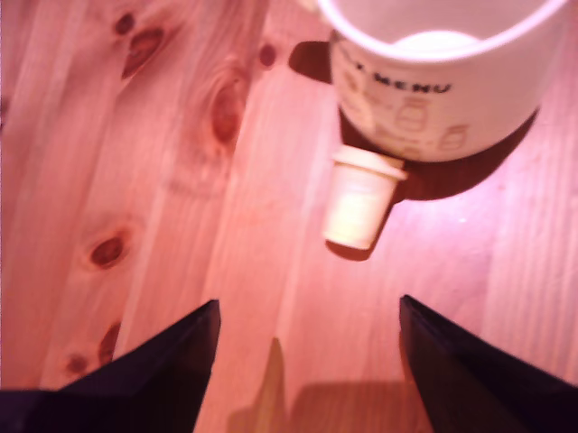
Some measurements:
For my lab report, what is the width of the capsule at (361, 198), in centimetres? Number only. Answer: 2.8
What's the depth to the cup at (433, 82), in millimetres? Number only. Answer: 129
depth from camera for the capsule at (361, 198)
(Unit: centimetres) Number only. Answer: 18.2
